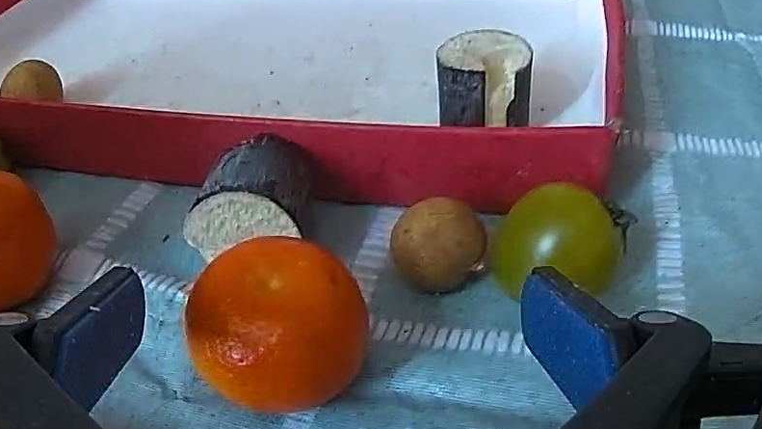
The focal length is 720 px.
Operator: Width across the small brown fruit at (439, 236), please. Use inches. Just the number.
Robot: 1
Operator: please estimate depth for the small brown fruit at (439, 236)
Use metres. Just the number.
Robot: 0.19
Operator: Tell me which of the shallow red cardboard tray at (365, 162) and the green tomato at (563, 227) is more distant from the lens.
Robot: shallow red cardboard tray
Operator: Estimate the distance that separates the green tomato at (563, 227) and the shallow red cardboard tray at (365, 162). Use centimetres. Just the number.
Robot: 7
